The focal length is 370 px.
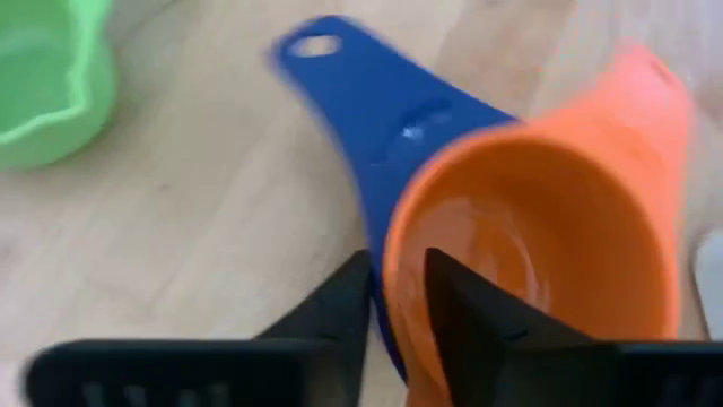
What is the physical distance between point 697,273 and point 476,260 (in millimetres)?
115

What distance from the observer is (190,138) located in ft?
0.452

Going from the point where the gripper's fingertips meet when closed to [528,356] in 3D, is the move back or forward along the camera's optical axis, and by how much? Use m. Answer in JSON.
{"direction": "back", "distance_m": 0.058}

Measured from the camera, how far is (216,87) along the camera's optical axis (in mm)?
143

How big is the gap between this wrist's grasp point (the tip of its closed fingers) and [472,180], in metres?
0.038

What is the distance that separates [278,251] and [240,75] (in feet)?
0.236

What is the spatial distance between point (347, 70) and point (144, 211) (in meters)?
0.088

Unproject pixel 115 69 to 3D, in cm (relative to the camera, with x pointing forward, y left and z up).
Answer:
(13.8, 9.5, 5.2)

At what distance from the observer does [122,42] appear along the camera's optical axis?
5.51 inches

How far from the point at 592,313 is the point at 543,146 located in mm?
58

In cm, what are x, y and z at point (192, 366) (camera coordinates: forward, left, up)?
(3.5, 1.6, -1.5)

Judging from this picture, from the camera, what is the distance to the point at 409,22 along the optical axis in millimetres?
163

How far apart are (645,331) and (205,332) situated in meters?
0.140

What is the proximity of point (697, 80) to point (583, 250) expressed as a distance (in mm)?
140

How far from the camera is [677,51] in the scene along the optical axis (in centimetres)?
18.6

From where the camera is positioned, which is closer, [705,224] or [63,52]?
[63,52]

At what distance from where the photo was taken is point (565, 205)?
0.118 m

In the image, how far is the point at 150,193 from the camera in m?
0.132

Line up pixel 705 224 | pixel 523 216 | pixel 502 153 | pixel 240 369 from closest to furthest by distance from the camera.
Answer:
pixel 240 369 < pixel 502 153 < pixel 523 216 < pixel 705 224

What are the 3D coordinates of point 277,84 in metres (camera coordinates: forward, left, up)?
(0.147, 0.035, 0.050)

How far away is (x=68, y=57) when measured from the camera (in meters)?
0.128

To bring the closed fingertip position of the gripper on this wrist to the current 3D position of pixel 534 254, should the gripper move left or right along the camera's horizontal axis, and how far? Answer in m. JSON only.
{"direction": "right", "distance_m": 0.050}

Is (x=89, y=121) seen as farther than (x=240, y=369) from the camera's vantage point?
Yes

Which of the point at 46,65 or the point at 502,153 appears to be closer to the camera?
the point at 502,153

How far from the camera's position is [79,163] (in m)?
0.129

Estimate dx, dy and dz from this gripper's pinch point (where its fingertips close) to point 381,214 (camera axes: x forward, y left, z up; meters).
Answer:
(0.001, 0.005, 0.017)

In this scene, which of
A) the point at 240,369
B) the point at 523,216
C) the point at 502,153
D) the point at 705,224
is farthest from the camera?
the point at 705,224
